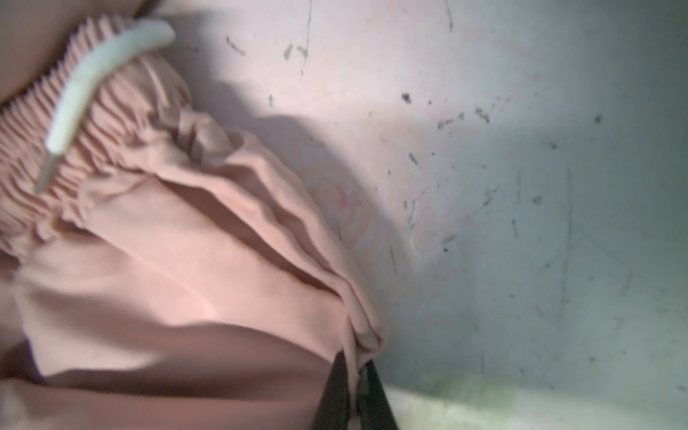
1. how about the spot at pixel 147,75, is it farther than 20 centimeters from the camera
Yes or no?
no
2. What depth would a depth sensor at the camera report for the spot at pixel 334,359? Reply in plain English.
Roughly 9.6 centimeters from the viewpoint.
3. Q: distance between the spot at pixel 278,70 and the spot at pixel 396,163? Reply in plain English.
roughly 5.5 centimeters
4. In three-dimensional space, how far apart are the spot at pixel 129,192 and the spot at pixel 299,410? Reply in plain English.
The distance is about 9.9 centimeters.
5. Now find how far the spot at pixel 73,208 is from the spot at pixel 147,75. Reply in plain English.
Looks like 5.0 centimeters.
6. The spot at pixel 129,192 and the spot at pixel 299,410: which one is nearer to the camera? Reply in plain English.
The spot at pixel 129,192 is nearer the lens.
